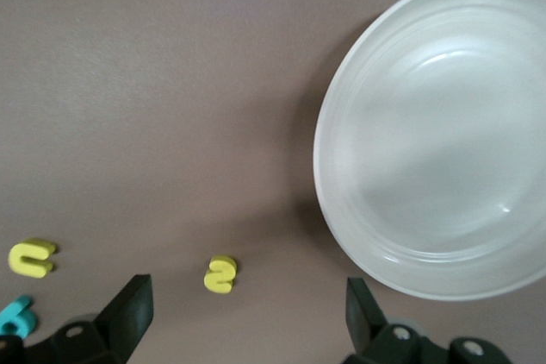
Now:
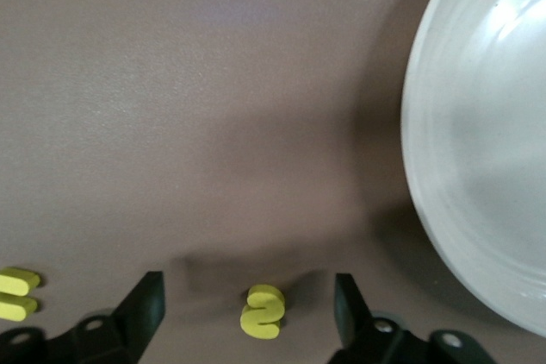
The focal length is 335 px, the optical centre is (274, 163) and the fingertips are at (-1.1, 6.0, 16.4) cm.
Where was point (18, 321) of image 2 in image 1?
[39, 278]
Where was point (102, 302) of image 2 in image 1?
[103, 265]
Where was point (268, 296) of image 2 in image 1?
[224, 263]
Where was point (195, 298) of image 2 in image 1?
[173, 262]
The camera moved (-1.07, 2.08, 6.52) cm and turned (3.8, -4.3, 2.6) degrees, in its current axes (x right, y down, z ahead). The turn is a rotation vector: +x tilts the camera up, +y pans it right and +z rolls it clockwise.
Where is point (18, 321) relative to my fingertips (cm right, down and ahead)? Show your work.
Match in image 1: (39, 278)
Lens distortion: small
Corrected for the turn = (39, 278) rotated by (-3.8, 4.3, -2.6) degrees = (75, 307)
Shift in x = 75 - 18 = 57 px
Pixels from centre = 75 - 274 = -199 px
Depth = (focal length * move right - pixels from centre * move ahead) / shift = (335 * (-1.07) - (-199) * 6.52) / 57 = (-358.45 - (-1297.48)) / 57 = 939.03 / 57 = 16.5 cm
Right of the camera ≈ -12.8 cm
Down from the camera ≈ 7.9 cm
From the fingertips = (right, down, depth) - fingertips = (-12.8, 7.9, 16.5) - (-1.1, 6.0, 16.4) = (-11.7, 1.9, 0.1) cm
Would the fingertips close on that exact spot? no
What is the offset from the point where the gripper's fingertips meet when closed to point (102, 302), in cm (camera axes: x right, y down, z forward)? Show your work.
Match in image 1: (103, 265)
Lens distortion: small
Corrected for the turn = (103, 265) rotated by (-3.8, 4.3, -2.6) degrees = (135, 293)
Shift in x = 135 - 102 = 33 px
Pixels from centre = 135 - 274 = -139 px
Depth = (focal length * move right - pixels from centre * move ahead) / shift = (335 * (-1.07) - (-139) * 6.52) / 33 = (-358.45 - (-906.28)) / 33 = 547.83 / 33 = 16.6 cm
Right of the camera = (x - centre x) * depth / focal length = (102 - 274) * 16.6 / 335 = -8.5 cm
Down from the camera = (y - centre y) * depth / focal length = (302 - 163) * 16.6 / 335 = 6.9 cm
From the fingertips = (right, down, depth) - fingertips = (-8.5, 6.9, 16.6) - (-1.1, 6.0, 16.4) = (-7.4, 0.9, 0.2) cm
Would the fingertips close on that exact spot? no
